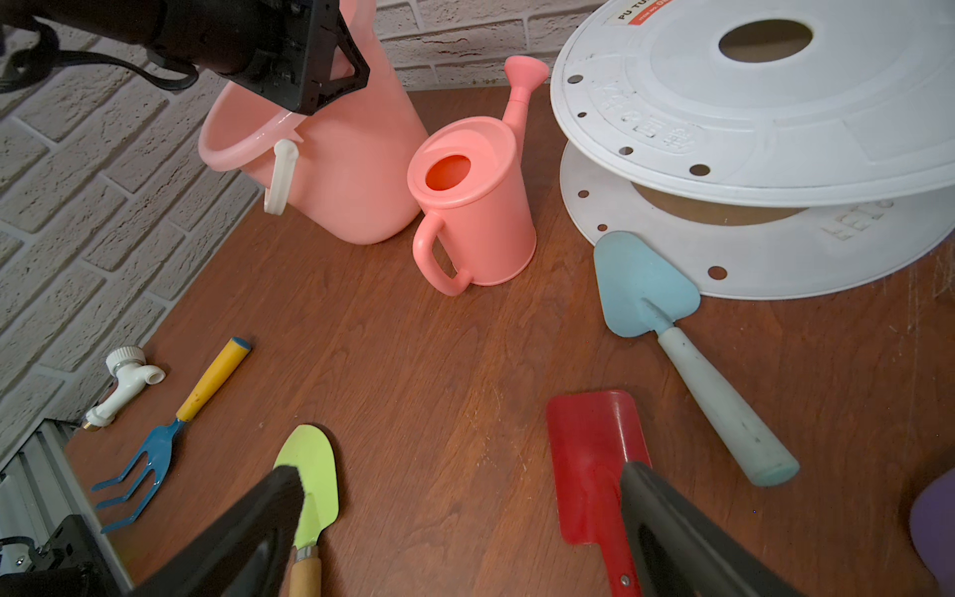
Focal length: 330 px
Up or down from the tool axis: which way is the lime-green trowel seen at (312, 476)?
The gripper should go down.
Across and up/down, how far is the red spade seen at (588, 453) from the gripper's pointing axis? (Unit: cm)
In the tool frame, pointing the fingers straight at the red spade seen at (588, 453) calls for a shift of 8.7 cm right and 11.3 cm down.
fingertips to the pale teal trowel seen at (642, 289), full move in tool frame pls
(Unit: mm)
Shift 149 mm right, 35 mm down and 192 mm forward.
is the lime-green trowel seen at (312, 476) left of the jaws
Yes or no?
yes
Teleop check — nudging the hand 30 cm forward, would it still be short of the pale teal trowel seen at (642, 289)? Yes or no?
no
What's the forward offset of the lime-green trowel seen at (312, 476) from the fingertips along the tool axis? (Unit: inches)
5.6 in along the approach axis.
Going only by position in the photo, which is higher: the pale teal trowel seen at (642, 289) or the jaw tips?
The pale teal trowel seen at (642, 289) is higher in the photo.
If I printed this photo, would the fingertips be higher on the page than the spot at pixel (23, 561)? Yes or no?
Yes.
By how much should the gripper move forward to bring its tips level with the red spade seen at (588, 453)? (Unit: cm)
10.3 cm more.
